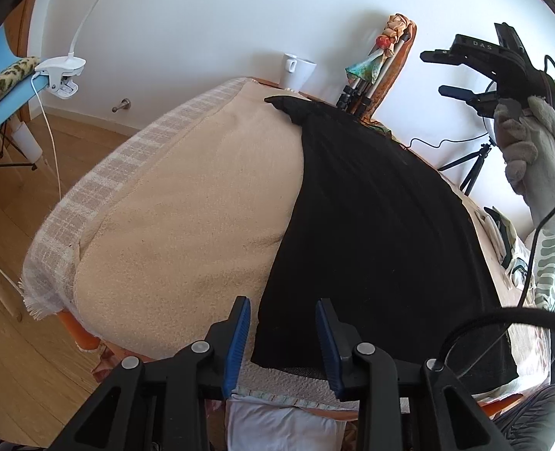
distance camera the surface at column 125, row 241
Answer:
5.8 inches
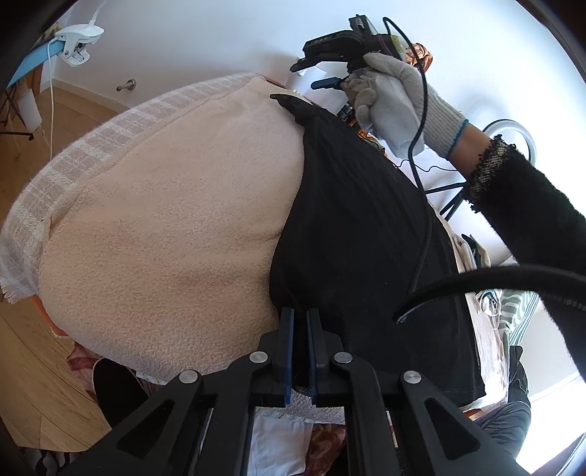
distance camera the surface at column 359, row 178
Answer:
12.0 inches
